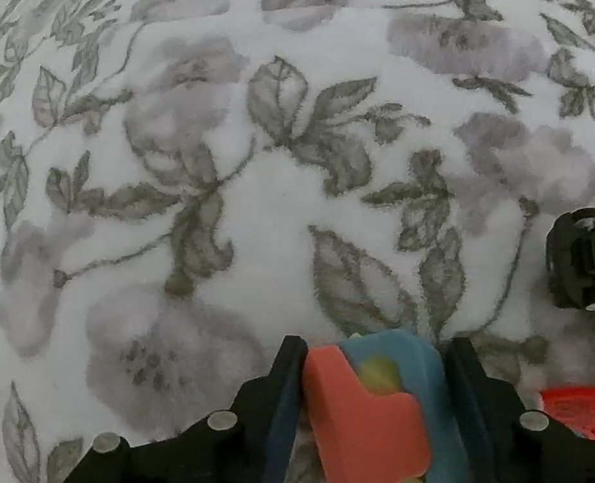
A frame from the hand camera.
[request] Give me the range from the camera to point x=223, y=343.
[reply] Approximately 0.132 m.
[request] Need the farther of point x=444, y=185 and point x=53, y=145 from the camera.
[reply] Point x=53, y=145.
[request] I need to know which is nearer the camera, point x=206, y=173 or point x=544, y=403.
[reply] Point x=544, y=403.
